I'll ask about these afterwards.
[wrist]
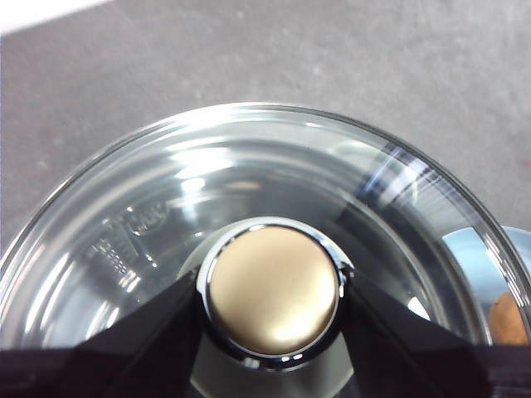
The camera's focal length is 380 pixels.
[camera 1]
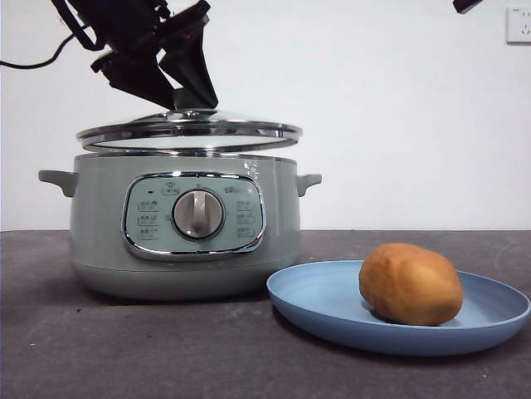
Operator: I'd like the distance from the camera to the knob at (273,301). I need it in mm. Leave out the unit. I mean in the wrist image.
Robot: 103
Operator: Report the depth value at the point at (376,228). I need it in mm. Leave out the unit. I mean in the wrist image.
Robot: 181
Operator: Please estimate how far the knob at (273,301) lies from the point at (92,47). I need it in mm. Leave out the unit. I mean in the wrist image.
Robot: 497
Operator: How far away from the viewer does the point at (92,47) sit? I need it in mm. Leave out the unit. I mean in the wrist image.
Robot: 484
